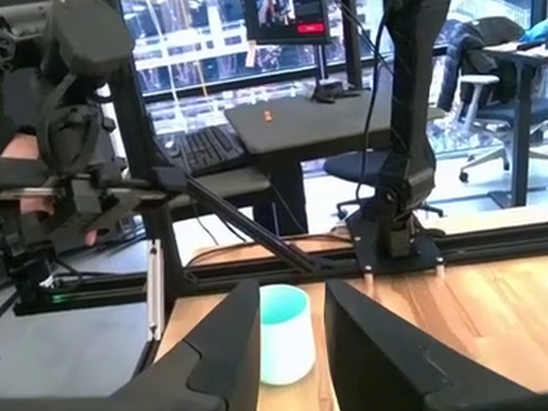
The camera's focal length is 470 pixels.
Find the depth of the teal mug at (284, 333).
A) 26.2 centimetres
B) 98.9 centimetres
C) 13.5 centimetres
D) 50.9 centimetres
D
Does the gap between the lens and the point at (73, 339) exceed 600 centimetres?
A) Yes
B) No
B
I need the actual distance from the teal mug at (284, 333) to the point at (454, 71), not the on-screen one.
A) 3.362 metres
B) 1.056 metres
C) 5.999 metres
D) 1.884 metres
A
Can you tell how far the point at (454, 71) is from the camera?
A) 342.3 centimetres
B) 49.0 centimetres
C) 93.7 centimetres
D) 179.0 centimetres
A
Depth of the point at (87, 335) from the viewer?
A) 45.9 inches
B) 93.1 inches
B
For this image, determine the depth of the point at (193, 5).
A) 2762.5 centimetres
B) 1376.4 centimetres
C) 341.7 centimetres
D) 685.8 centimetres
C
